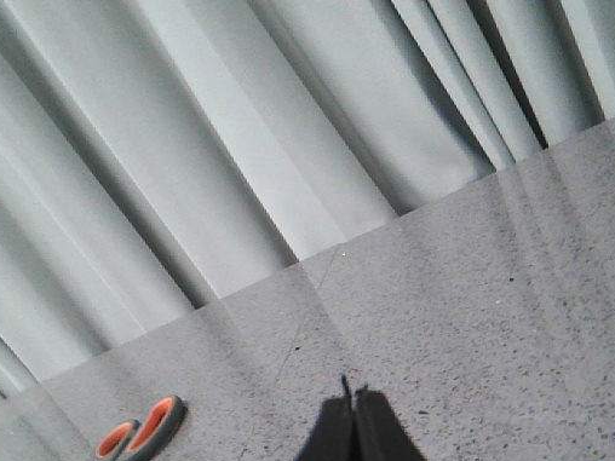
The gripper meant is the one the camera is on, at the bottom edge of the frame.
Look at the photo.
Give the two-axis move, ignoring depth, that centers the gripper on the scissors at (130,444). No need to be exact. left by 0.16 m and down by 0.20 m
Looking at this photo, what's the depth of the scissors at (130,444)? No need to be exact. about 0.44 m
